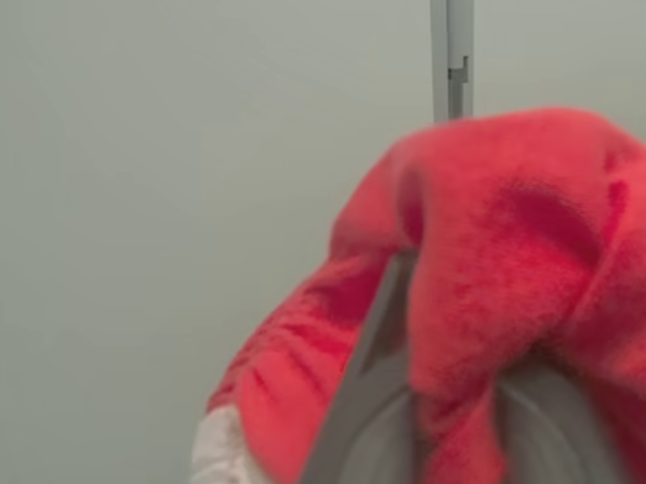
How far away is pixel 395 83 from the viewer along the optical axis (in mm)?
857

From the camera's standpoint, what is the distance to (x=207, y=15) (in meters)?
0.707

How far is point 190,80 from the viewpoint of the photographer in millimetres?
717

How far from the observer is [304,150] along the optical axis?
0.816m

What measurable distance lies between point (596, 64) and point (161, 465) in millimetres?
825

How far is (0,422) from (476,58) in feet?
2.196

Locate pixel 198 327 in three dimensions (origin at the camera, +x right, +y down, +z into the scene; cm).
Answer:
(-12.8, 9.2, 80.9)

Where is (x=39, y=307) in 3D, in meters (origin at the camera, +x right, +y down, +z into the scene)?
(-0.253, 0.059, 0.710)

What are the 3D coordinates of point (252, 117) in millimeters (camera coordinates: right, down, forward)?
(-70, -130, 766)

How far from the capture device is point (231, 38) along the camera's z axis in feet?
2.384

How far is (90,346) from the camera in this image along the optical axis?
0.748 m

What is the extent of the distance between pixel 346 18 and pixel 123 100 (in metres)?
0.257

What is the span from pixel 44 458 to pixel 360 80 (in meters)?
0.510

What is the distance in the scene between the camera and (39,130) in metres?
0.661

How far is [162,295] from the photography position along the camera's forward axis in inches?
30.46

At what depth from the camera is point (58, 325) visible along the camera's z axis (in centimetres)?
72.4

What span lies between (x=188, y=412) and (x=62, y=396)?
5.59 inches
